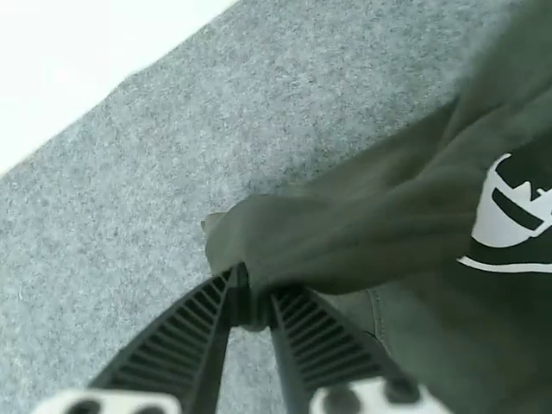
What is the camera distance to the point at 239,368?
261 millimetres

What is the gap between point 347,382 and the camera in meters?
0.081

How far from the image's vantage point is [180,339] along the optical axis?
0.310 feet

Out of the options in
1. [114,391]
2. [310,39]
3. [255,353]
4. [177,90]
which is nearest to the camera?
[114,391]

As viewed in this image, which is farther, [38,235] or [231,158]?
[38,235]

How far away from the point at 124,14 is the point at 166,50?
42 millimetres

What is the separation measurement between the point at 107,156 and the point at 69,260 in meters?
0.096

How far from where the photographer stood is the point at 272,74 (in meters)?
0.300

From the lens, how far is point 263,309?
12.2cm

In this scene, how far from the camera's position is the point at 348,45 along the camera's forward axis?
280mm

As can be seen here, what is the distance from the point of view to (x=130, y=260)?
1.028 ft

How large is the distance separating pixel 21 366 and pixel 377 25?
398mm

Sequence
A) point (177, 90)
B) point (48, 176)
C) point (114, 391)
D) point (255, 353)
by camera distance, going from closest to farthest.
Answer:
point (114, 391), point (255, 353), point (177, 90), point (48, 176)

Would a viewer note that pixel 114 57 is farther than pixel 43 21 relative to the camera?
Yes

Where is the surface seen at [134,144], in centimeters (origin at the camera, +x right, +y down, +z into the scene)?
(-12.1, -5.5, 33.7)

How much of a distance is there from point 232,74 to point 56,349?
0.882 ft

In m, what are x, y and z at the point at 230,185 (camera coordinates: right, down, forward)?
(-0.033, -0.016, 0.293)

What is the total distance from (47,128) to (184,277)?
0.235 meters

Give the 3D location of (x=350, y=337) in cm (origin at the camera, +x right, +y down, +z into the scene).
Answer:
(1.8, 3.2, 9.5)

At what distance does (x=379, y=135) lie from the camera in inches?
10.13

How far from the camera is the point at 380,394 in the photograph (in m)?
0.075

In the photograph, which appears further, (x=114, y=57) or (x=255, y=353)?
(x=114, y=57)

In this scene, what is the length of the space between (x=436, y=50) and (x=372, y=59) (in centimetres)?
4.1
